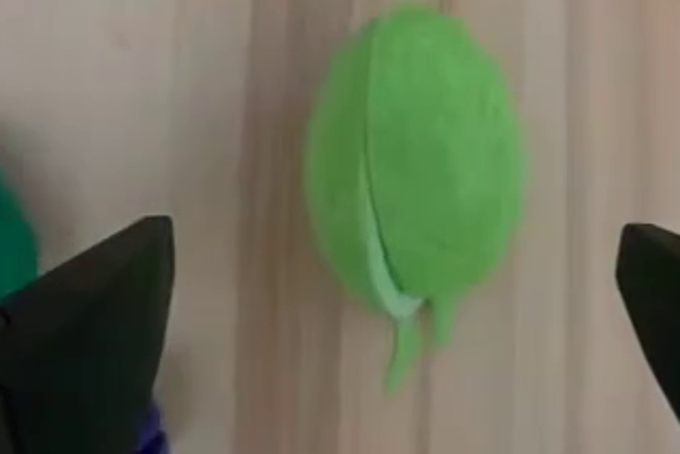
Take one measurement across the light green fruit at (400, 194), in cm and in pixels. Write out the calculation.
Physical size ~ 4.9 cm
Edge pixels: (318, 237), (519, 135)
Size in pixels = sqrt((519 - 318)**2 + (237 - 135)**2) = 225 px
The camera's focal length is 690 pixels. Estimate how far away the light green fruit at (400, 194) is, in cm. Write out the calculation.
Depth = focal length * physical size / size in pixels = 690 * 4.9 / 225 = 15.0 cm
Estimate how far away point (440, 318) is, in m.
0.184
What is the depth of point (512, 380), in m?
0.186
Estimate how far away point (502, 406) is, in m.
0.186
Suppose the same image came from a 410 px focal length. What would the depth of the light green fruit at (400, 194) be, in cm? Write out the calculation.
Depth = focal length * physical size / size in pixels = 410 * 4.9 / 225 = 8.9 cm
